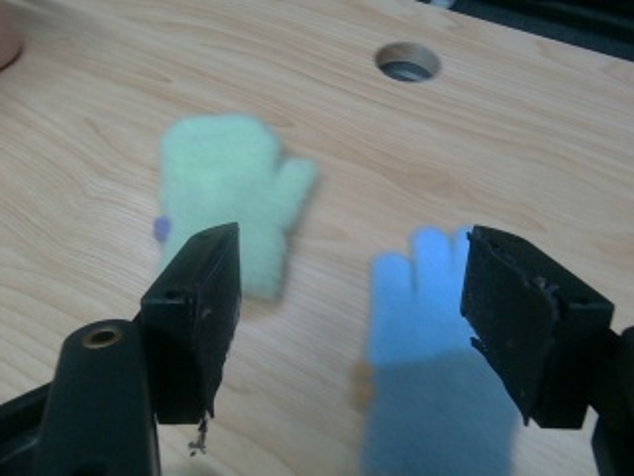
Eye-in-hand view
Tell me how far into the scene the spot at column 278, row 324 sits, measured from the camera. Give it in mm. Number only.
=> 206
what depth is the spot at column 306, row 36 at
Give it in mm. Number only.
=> 338
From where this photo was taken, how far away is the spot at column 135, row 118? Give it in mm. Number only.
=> 282
